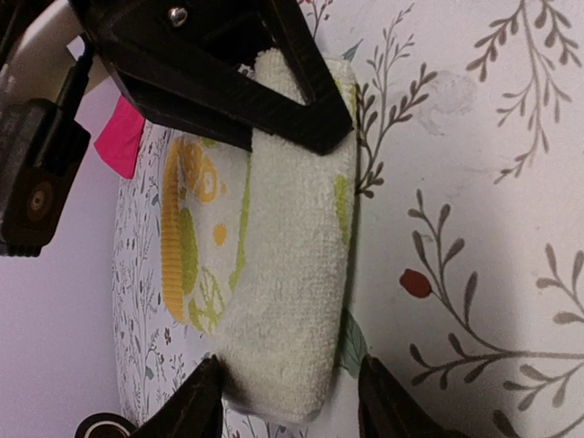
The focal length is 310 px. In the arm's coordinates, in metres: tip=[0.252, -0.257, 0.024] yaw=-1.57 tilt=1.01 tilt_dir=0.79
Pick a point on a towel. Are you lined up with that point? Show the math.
Towel: at (276, 335)
Where the gripper would land if it went straight down: (290, 372)
Offset right in the picture ≈ 0.000 m
Offset up in the picture ≈ 0.014 m
Picture right, in the arm's axes = (cos(yaw), sin(yaw)) = (cos(-1.57), sin(-1.57)) = (0.001, -1.000)
Picture up, in the arm's axes = (-sin(yaw), cos(yaw)) = (1.000, 0.001)
Move = offset right × picture right + offset up × picture up = 0.000 × (0.001, -1.000) + 0.014 × (1.000, 0.001) = (0.014, 0.000) m
Target = tip + move = (0.252, -0.257) + (0.014, 0.000) = (0.266, -0.257) m
Distance to move = √(0.014² + 0.000²) = 0.014 m
Lined up (within 0.02 m)? 0.014 < 0.02, so yes
